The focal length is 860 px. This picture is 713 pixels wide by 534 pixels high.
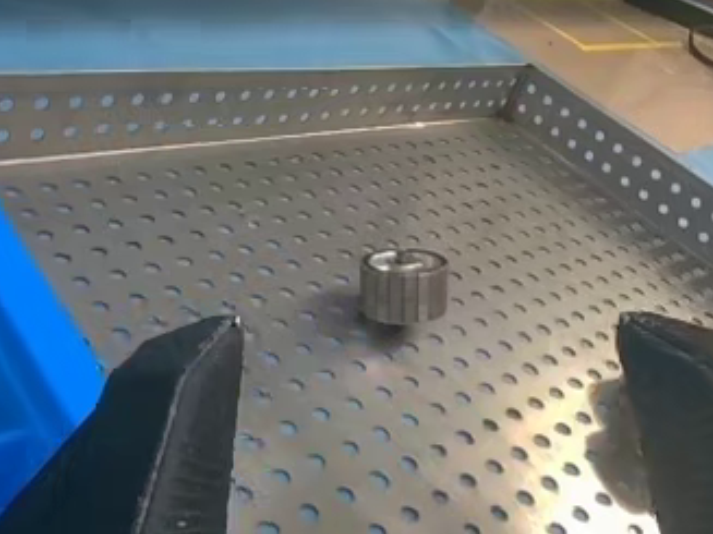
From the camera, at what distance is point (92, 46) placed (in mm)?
435

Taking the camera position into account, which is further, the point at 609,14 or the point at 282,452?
the point at 609,14

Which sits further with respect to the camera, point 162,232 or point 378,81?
point 378,81

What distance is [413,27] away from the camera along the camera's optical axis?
0.646 meters

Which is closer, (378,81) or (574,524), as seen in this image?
(574,524)

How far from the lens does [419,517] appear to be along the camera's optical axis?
0.263 m

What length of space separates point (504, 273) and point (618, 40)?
1.698ft

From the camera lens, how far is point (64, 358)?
0.191 metres

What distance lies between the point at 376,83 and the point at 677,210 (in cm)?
18.9

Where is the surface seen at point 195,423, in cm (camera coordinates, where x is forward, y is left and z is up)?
(7.9, 1.5, -1.5)

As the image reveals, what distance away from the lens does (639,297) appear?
0.426 m

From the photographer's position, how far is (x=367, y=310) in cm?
32.9

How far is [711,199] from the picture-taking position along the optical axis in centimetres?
48.6

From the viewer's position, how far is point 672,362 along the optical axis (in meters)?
0.092

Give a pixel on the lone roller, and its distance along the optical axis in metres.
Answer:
(402, 286), 0.324 metres

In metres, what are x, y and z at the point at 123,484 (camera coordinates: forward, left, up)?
(0.068, 0.019, -0.017)

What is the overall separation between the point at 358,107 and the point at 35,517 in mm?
422

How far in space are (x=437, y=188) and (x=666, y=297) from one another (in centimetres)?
12.8
